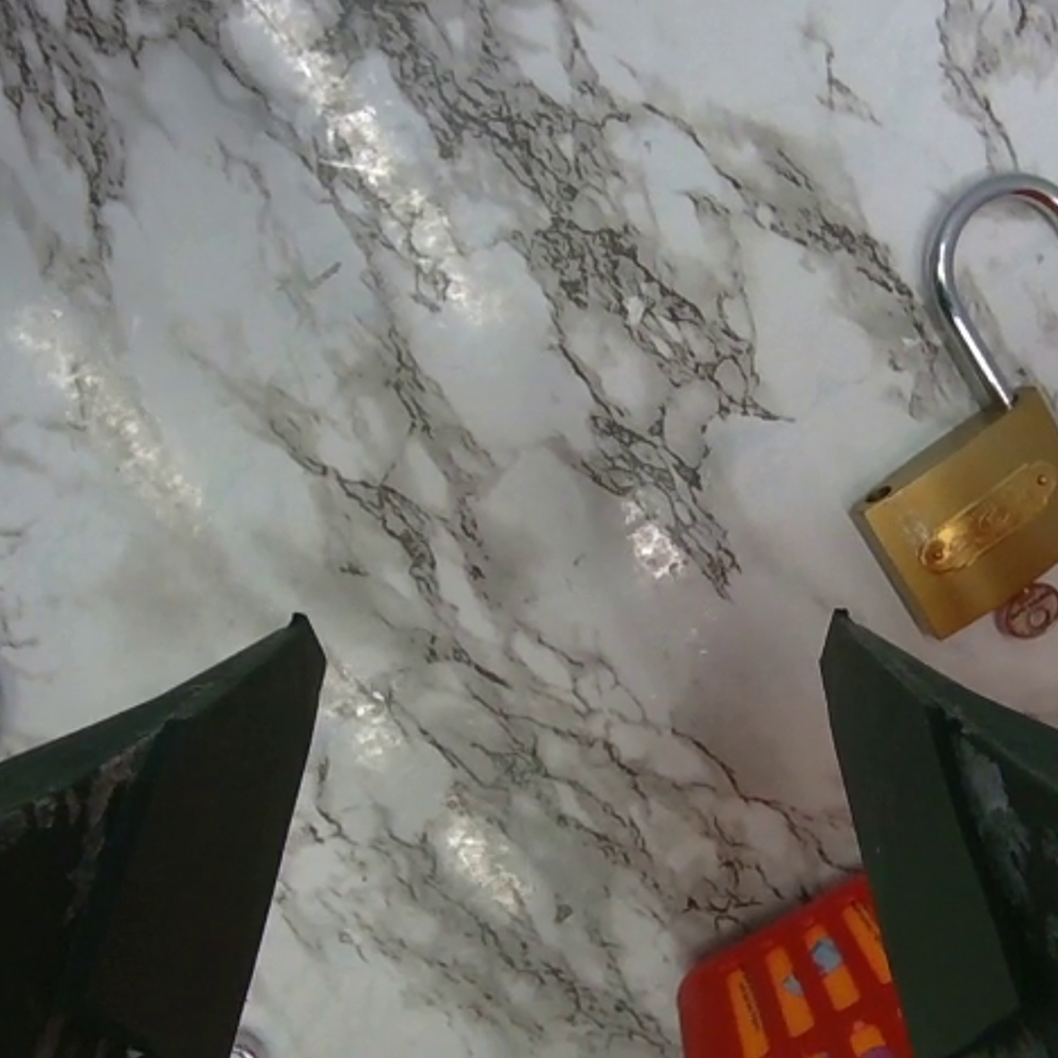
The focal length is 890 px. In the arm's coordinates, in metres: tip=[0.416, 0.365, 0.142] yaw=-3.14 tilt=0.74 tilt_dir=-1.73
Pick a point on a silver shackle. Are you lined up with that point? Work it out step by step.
Silver shackle: at (1047, 197)
Going straight down, the gripper lands at: (527, 535)
Offset right in the image ~ 0.158 m
Offset up in the image ~ 0.100 m
Image right, in the arm's axes = (cos(yaw), sin(yaw)) = (cos(-3.14), sin(-3.14)) = (-1.000, -0.002)
Image up, in the arm's axes = (-sin(yaw), cos(yaw)) = (0.002, -1.000)
Move = offset right * image right + offset up * image up = 0.158 * (-1.000, -0.002) + 0.100 * (0.002, -1.000) = (-0.158, -0.100) m
Target = tip + move = (0.416, 0.365) + (-0.158, -0.100) = (0.258, 0.265) m
Length of the move = sqrt((-0.158)**2 + (-0.100)**2) = 0.187 m
Lined up (within 0.02 m)? 0.187 >= 0.02, so no
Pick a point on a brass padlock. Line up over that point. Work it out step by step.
Brass padlock: at (993, 503)
Going straight down, the gripper lands at: (527, 535)
Offset right in the image ~ 0.139 m
Offset up in the image ~ 0.009 m
Image right, in the arm's axes = (cos(yaw), sin(yaw)) = (cos(-3.14), sin(-3.14)) = (-1.000, -0.002)
Image up, in the arm's axes = (-sin(yaw), cos(yaw)) = (0.002, -1.000)
Move = offset right * image right + offset up * image up = 0.139 * (-1.000, -0.002) + 0.009 * (0.002, -1.000) = (-0.139, -0.009) m
Target = tip + move = (0.416, 0.365) + (-0.139, -0.009) = (0.277, 0.356) m
Length of the move = sqrt((-0.139)**2 + (-0.009)**2) = 0.139 m
Already lined up (within 0.02 m)? 0.139 >= 0.02, so no
